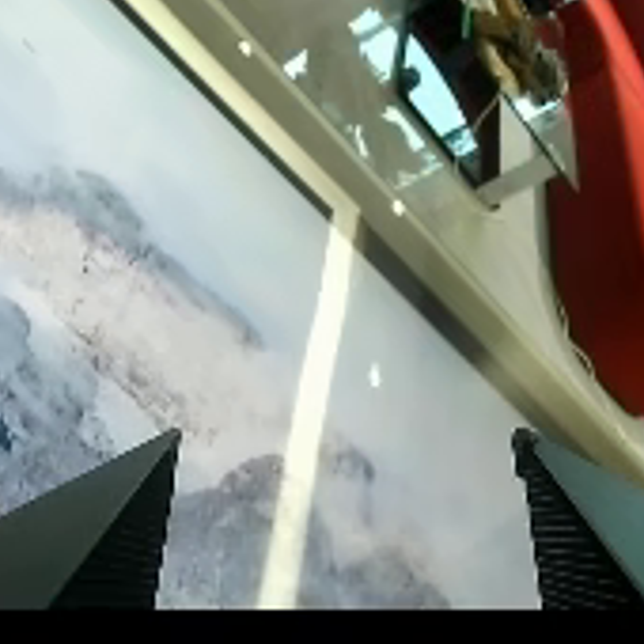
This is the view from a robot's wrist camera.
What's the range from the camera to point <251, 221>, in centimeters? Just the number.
75.2
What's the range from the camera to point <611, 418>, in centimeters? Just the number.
312.3
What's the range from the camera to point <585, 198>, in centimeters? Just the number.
340.3
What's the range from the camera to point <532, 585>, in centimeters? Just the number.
89.8
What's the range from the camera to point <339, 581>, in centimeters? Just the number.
67.0
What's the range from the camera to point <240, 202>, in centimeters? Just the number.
74.9
